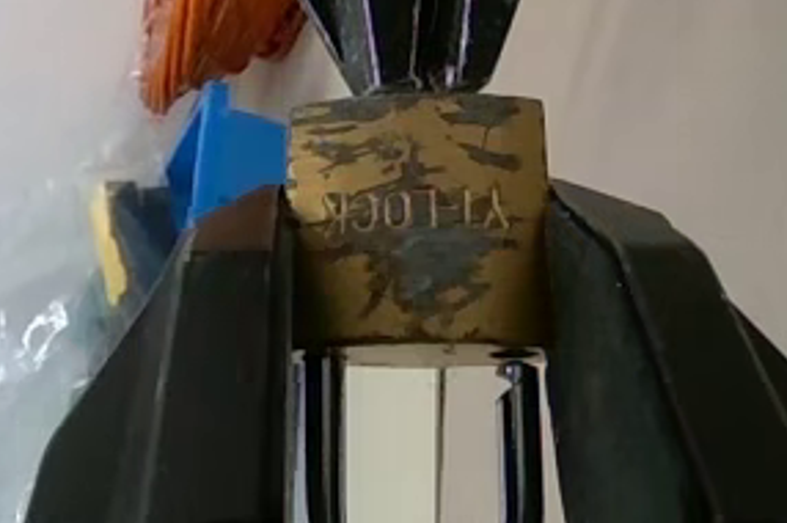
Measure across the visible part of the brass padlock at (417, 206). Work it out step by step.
Real span ≈ 2.2 cm
Opposite edges: (416, 341), (419, 93)
Apparent span = sqrt((419 - 416)^2 + (341 - 93)^2) = 248 px
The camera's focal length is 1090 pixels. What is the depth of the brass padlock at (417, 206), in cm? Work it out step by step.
Distance = focal length * real span / apparent span = 1090 * 2.2 / 248 = 9.7 cm
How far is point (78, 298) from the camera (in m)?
0.543
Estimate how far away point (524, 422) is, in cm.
8.9
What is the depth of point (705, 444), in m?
0.063
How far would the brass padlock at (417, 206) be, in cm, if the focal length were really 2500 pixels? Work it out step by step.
Distance = focal length * real span / apparent span = 2500 * 2.2 / 248 = 22.2 cm
